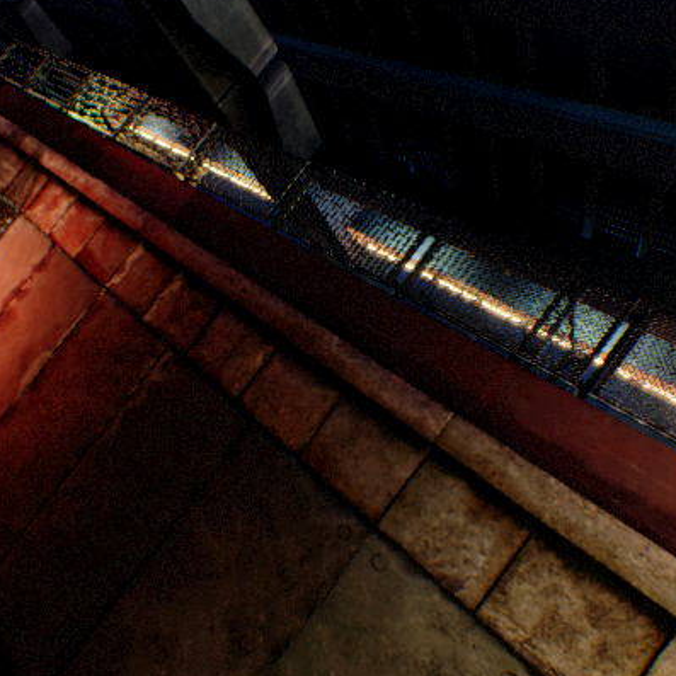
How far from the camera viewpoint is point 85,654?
20.9 feet

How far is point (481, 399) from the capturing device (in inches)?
242

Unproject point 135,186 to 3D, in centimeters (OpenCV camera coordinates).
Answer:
(-388, -286, 1002)

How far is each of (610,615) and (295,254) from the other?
5536mm

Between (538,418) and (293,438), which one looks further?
(293,438)

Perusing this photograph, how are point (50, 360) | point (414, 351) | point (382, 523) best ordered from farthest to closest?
1. point (50, 360)
2. point (414, 351)
3. point (382, 523)

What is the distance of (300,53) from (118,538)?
21.5 meters

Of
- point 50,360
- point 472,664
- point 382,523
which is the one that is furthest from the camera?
point 50,360

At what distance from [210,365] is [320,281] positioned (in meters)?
1.92

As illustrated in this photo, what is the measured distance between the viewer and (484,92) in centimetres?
1829

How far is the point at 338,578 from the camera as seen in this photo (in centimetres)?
572

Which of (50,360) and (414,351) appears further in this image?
(50,360)

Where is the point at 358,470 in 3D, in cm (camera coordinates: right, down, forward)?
(19, 148, 607)

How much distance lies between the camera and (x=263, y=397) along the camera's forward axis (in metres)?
6.89

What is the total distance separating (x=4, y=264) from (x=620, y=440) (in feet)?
35.7

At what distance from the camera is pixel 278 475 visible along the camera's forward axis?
642 centimetres

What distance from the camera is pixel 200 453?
6.95 meters

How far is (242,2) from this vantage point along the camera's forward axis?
1903cm

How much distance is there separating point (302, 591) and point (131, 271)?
5.74 m

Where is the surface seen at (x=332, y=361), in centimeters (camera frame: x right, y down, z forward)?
(-10, 30, 655)

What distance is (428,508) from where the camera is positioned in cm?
566

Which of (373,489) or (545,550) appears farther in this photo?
(373,489)

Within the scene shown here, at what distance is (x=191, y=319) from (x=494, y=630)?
5405 mm
